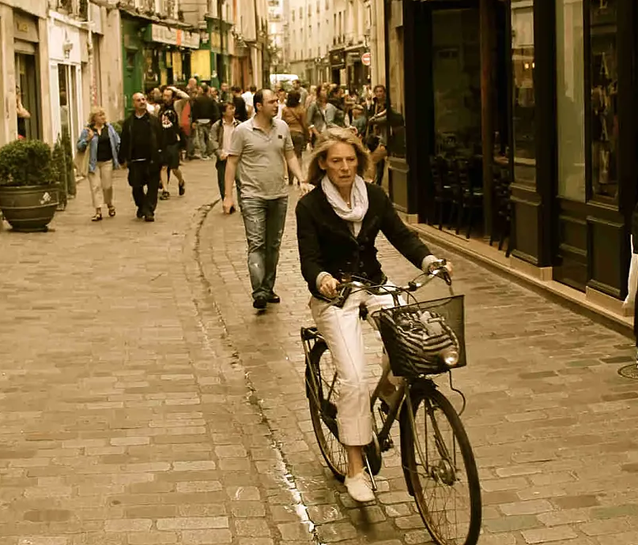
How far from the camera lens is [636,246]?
752 centimetres

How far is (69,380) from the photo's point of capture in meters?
8.02

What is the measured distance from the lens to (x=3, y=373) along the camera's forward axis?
27.0ft

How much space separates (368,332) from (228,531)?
410 cm

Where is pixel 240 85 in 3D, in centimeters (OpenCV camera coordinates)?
(-397, -949, 6283)

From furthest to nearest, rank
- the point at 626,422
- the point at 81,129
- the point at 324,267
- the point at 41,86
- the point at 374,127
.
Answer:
1. the point at 81,129
2. the point at 41,86
3. the point at 374,127
4. the point at 626,422
5. the point at 324,267

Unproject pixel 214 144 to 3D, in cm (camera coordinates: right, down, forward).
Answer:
(-212, -261, 2519)

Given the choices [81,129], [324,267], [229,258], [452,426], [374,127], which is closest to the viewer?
[452,426]

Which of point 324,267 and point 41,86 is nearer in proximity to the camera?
point 324,267

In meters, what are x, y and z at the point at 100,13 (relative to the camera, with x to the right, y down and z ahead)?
(-5.48, -6.51, 31.10)

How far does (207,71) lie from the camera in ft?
155

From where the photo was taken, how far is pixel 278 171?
10.5 m

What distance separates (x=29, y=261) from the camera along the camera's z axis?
13.6 m

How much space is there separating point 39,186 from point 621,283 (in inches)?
356

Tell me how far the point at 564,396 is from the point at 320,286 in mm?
2628

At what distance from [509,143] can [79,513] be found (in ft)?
24.3

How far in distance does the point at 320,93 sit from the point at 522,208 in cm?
1552

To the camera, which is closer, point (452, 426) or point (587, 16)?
point (452, 426)

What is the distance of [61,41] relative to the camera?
25.7 m

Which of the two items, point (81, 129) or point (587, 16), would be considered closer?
point (587, 16)

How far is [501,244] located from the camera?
508 inches

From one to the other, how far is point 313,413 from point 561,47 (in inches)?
221

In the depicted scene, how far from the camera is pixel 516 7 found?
1136 cm
